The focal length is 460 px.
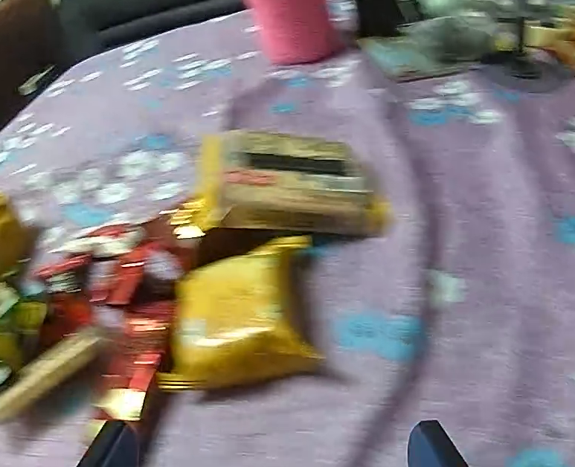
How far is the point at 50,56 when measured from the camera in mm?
1541

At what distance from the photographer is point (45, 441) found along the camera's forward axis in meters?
0.188

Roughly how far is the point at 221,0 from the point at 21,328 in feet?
4.412

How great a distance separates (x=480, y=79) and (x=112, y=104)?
38.3 cm

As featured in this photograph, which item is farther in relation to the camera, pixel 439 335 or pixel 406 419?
pixel 439 335

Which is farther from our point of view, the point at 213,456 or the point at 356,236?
the point at 356,236

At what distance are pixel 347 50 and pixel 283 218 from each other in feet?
0.914

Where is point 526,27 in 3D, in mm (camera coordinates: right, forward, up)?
(205, 332, 187)

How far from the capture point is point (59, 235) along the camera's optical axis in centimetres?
31.5

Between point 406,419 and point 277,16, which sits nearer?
point 406,419

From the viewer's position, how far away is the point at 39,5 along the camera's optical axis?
4.916 feet

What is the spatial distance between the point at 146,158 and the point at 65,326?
5.92 inches

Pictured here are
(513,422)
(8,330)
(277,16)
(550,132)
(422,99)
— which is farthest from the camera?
(277,16)

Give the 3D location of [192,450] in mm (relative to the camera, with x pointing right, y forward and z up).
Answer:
(-40, 173, -90)

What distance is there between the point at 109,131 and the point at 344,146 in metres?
0.266

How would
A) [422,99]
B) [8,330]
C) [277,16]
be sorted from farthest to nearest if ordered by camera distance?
[277,16] → [422,99] → [8,330]

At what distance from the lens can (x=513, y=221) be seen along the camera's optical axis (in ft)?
0.740

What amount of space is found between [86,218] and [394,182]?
220mm

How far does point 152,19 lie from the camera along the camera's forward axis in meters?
1.362

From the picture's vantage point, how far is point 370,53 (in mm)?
412

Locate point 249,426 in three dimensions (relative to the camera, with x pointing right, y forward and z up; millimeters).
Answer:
(-16, 177, -79)

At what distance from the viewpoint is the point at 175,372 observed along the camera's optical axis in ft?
0.640

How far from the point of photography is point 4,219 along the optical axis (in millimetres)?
291
